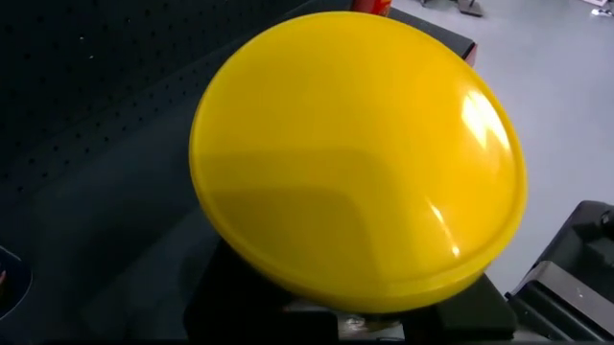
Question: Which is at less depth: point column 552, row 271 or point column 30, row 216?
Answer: point column 30, row 216

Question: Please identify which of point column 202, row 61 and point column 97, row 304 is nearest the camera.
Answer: point column 97, row 304

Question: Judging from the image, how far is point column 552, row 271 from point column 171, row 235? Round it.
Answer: 55 cm

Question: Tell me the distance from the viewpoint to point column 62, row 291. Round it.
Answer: 28 cm

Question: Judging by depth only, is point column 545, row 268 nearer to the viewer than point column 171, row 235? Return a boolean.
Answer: false

